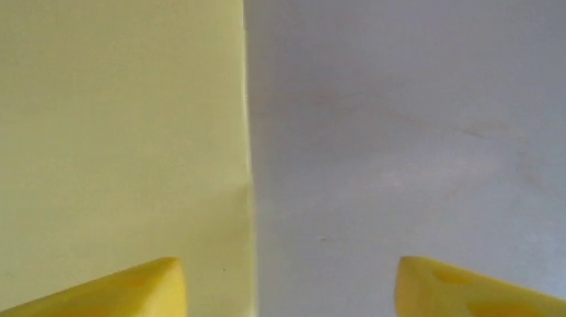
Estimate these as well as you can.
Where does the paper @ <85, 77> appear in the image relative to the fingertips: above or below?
above
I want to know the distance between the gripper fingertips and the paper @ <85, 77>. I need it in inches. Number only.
2.8
